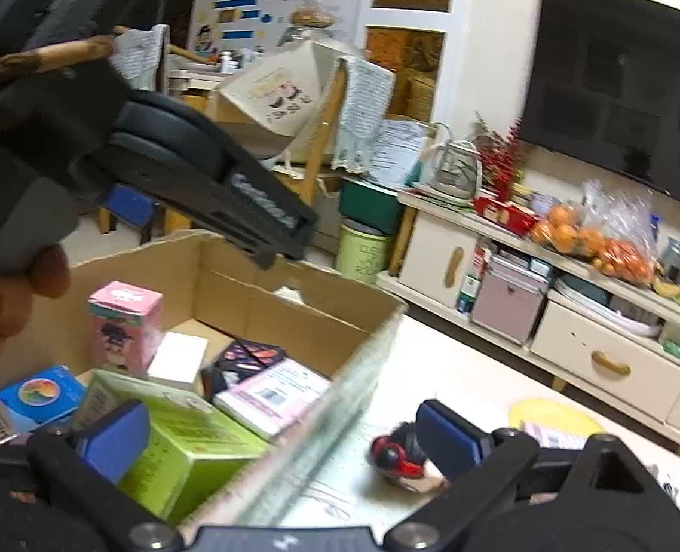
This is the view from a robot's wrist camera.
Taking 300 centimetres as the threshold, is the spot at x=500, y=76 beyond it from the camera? nope
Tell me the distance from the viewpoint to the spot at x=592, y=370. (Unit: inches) It's 45.9 inches away.
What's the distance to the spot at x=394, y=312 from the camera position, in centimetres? 31.5 centimetres, roughly.
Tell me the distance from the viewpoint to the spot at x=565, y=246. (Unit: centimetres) Close to 115.8 centimetres.
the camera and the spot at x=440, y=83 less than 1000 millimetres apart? nope
